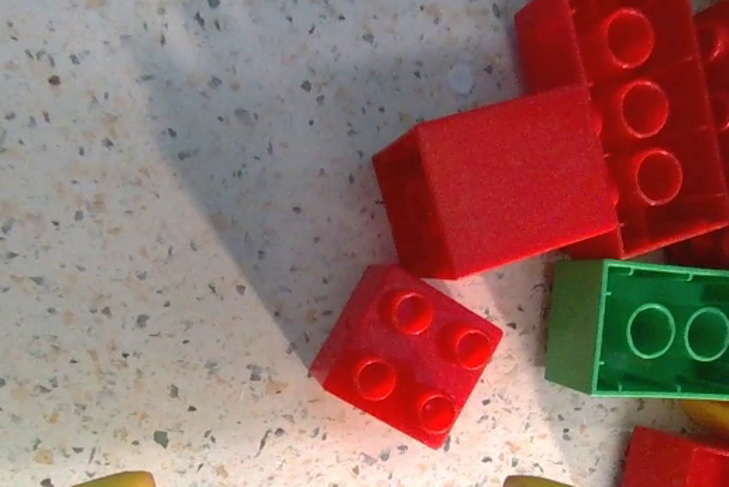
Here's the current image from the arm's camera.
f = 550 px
Question: How wide is the small red brick, so I know how far to open the claw?
Answer: 3.5 cm

